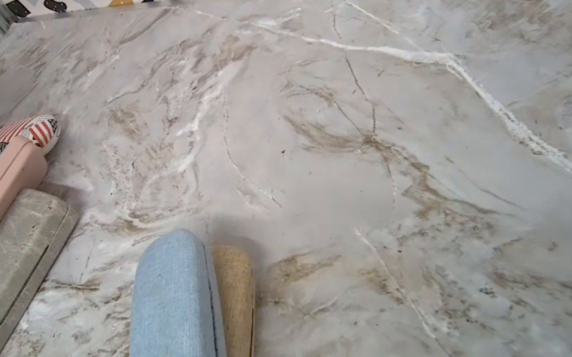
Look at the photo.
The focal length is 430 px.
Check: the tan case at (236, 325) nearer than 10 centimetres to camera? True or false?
false

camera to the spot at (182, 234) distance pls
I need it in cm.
Looking through the camera, the spot at (182, 234) is about 29.3 centimetres away.

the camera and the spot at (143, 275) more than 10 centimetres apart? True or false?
true

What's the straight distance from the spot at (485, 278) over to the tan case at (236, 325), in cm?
As the crow flies, the spot at (485, 278) to the tan case at (236, 325) is 16.1 centimetres.

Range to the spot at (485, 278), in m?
The estimated depth of the spot at (485, 278) from the camera is 0.297 metres.

